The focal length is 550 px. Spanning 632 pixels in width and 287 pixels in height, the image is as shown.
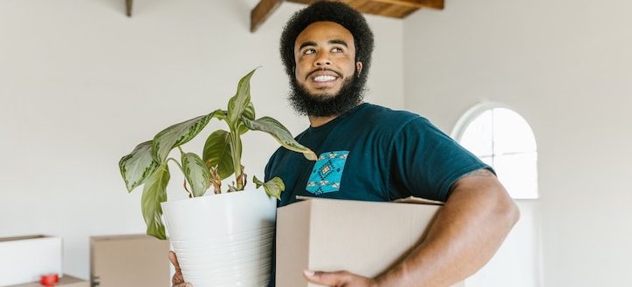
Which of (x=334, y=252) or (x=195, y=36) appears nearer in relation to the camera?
(x=334, y=252)

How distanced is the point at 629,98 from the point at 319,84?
215 centimetres

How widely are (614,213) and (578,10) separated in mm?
1164

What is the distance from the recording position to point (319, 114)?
1.37 metres

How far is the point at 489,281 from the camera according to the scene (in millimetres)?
3118

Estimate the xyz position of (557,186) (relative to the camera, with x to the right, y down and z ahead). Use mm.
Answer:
(1415, 251, 3195)

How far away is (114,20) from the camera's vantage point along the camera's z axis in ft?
12.8

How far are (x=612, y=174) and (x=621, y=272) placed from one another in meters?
0.51

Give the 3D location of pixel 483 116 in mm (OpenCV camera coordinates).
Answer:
(1236, -200, 4031)

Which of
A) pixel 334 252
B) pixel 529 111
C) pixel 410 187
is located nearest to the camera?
pixel 334 252

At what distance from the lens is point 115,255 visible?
3.21 meters

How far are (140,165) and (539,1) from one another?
3132 millimetres

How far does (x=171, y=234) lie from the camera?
994 mm

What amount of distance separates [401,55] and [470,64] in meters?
0.95

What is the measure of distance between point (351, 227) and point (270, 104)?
11.8ft

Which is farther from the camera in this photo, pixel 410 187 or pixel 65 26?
pixel 65 26

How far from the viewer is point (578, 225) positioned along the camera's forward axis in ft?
10.0

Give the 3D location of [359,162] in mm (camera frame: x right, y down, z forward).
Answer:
(86, 38, 1089)

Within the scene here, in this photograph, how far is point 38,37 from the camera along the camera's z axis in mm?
3690

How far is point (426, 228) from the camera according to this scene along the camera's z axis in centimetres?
83

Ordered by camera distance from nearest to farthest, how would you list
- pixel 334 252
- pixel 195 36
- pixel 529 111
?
pixel 334 252
pixel 529 111
pixel 195 36

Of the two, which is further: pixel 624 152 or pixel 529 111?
pixel 529 111

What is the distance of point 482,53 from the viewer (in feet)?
12.7
